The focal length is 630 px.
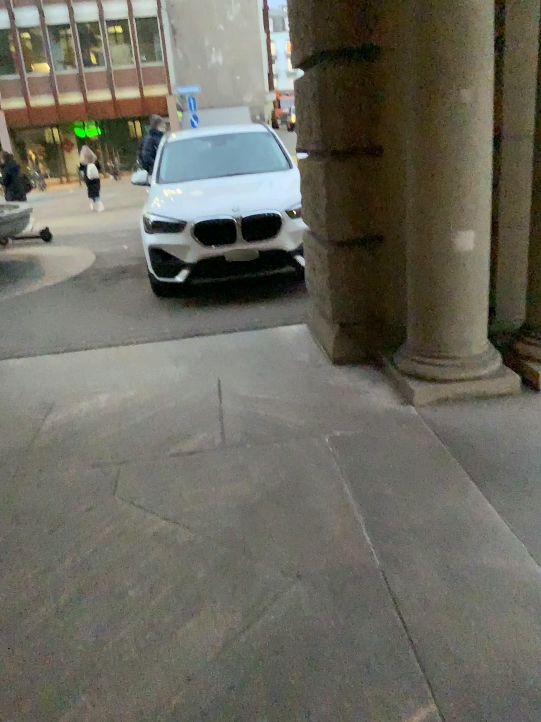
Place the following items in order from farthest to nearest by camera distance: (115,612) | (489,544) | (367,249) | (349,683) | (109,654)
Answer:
1. (367,249)
2. (489,544)
3. (115,612)
4. (109,654)
5. (349,683)

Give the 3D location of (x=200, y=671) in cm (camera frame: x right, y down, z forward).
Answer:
(-19, 87, 180)

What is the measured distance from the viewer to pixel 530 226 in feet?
11.4

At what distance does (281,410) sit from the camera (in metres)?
3.39

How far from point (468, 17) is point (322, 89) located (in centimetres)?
92

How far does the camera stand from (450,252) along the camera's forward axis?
10.6 feet

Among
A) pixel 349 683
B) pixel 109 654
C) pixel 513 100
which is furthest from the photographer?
pixel 513 100

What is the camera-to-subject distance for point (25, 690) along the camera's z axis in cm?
180

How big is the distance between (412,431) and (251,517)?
3.22 ft

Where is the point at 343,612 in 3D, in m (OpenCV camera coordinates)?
(0.23, 0.77, 1.97)

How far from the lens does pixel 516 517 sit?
236 centimetres

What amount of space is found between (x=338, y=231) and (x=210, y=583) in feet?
7.49

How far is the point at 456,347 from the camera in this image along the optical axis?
133 inches

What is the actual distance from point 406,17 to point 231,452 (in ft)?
7.66

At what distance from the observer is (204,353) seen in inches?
172

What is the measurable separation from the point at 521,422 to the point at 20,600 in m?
2.29

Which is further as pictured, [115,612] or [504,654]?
[115,612]

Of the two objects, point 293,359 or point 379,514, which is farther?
point 293,359

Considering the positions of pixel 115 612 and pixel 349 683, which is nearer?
pixel 349 683

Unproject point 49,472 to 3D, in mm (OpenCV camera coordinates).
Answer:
(-1023, 517, 2952)

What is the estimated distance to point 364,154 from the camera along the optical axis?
11.8ft

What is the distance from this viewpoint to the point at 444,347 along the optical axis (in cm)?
340

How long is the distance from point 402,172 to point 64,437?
7.50 feet
